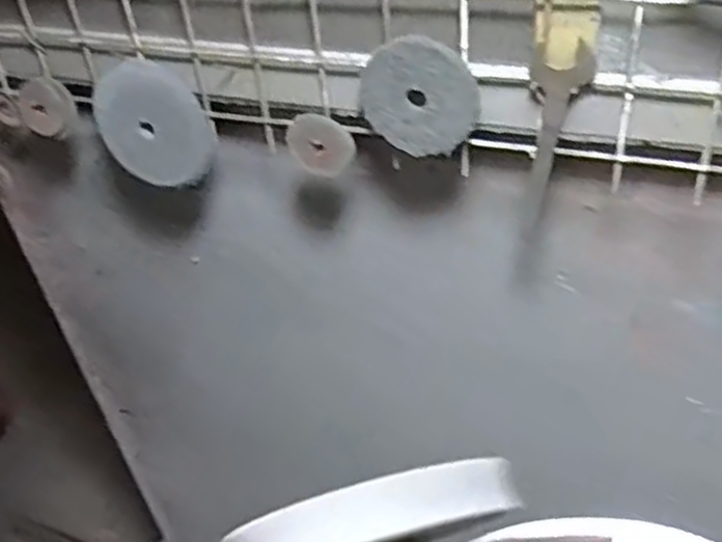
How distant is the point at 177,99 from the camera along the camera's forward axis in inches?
24.77

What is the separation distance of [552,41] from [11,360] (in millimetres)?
1688

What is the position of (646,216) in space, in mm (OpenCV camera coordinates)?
(225, -43, 596)

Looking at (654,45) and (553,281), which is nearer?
(654,45)

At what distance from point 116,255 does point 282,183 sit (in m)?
0.27

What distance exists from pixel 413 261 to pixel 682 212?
0.856 ft

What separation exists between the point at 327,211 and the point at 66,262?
33.7cm

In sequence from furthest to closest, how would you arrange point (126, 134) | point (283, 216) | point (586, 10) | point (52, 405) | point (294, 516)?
point (52, 405) → point (283, 216) → point (126, 134) → point (586, 10) → point (294, 516)

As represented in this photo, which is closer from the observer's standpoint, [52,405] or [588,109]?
[588,109]

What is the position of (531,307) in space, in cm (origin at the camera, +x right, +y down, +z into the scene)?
(16.5, 3.6, 73.6)

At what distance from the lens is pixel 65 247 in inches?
33.45

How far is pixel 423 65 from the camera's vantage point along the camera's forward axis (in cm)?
52.1

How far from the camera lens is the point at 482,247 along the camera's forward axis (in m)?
0.69

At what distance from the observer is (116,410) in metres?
1.06

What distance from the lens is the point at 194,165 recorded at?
66.0 centimetres

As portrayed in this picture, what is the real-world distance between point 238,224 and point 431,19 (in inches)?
12.90

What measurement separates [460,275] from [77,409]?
4.582ft

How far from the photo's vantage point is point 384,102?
0.55 m

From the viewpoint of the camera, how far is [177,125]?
2.109ft

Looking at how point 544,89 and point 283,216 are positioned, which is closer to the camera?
point 544,89

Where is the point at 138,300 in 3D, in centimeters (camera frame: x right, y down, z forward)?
(-26.7, 3.5, 91.9)

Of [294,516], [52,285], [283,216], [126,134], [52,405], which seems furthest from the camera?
[52,405]

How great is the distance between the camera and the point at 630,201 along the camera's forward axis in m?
0.59
